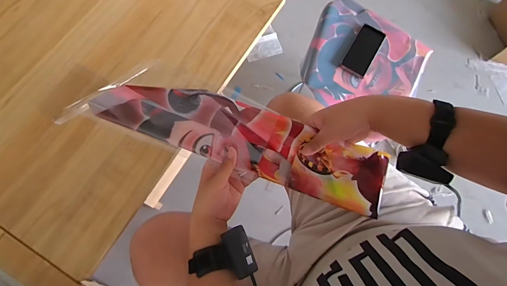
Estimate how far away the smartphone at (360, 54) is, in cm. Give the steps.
Opposite edges: (375, 28), (349, 73)
Actual size across the line of sight ~ 14.4 cm
Apparent size = sqrt((375 - 349)**2 + (73 - 28)**2) = 52 px
Focal length ~ 290 px
Distance from the camera = focal length * actual size / apparent size = 290 * 14.4 / 52 = 80.3 cm
